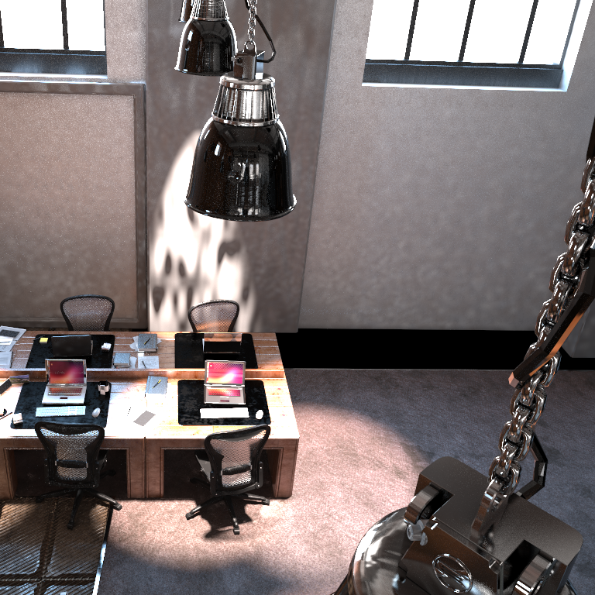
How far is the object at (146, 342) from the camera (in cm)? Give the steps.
Edge pixels: (133, 338), (161, 340)
True size ≈ 29.9 cm
Size in pixels = sqrt((161 - 133)^2 + (340 - 338)^2) = 28 px
Focal length ≈ 690 px
Distance = focal length * true size / size in pixels = 690 * 29.9 / 28 = 736.8 cm
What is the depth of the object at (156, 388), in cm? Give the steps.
Edge pixels: (158, 376), (158, 404)
True size ≈ 27.1 cm
Size in pixels = 404 - 376 = 28 px
Distance = focal length * true size / size in pixels = 690 * 27.1 / 28 = 667.8 cm
